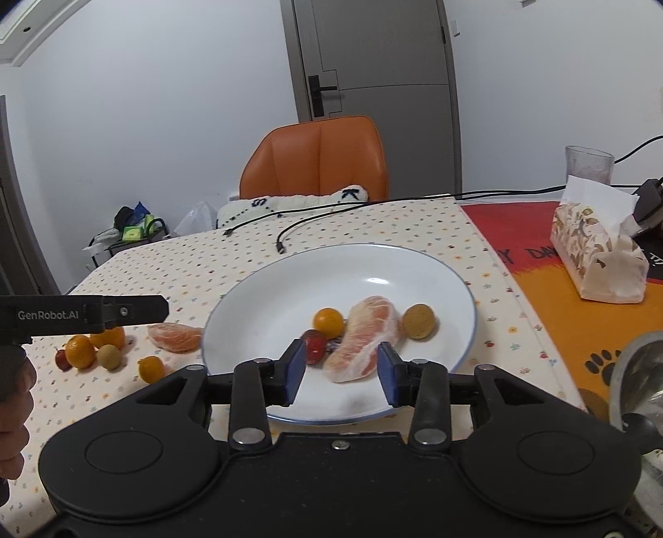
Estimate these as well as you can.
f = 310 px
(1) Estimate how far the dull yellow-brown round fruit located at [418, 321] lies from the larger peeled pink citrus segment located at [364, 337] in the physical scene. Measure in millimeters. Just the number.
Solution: 42
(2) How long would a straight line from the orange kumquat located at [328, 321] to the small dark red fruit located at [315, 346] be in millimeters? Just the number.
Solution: 27
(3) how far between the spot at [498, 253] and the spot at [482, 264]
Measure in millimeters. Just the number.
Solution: 46
